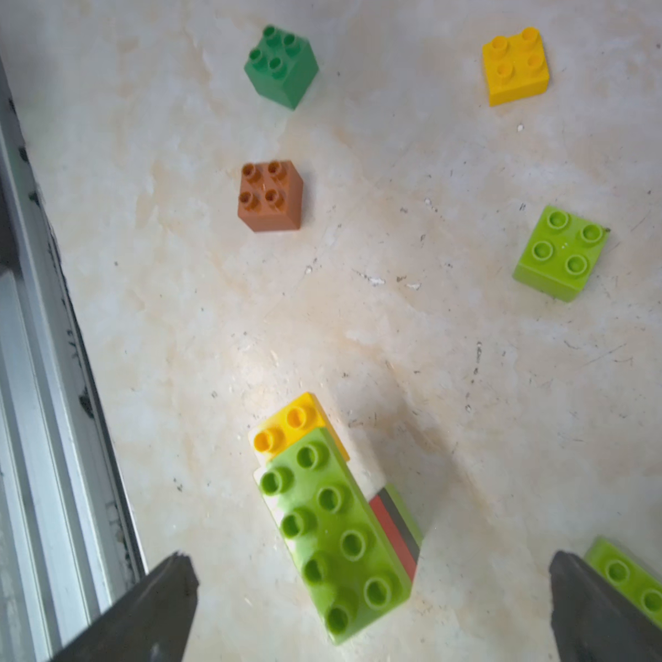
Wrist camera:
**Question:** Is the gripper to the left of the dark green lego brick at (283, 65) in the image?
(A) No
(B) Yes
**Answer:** A

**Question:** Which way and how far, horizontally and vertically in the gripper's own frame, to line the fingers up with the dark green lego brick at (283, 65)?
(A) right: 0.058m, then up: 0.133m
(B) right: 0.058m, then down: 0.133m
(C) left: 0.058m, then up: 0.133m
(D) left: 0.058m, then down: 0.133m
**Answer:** C

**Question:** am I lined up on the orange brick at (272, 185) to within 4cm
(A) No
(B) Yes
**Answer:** A

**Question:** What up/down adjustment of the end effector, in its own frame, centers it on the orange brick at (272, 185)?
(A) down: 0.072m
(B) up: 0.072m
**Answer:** B

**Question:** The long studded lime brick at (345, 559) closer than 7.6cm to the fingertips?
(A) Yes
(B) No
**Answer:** A

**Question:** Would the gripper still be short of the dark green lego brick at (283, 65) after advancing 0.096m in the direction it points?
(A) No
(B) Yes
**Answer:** B

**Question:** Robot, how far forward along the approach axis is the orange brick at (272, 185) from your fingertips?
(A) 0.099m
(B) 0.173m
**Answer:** B

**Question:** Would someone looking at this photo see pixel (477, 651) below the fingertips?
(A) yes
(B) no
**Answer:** A

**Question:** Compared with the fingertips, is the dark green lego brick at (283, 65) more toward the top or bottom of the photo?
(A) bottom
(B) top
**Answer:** B

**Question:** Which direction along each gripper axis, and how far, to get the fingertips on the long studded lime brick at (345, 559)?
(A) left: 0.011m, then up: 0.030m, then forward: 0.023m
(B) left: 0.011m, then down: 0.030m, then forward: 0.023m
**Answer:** B

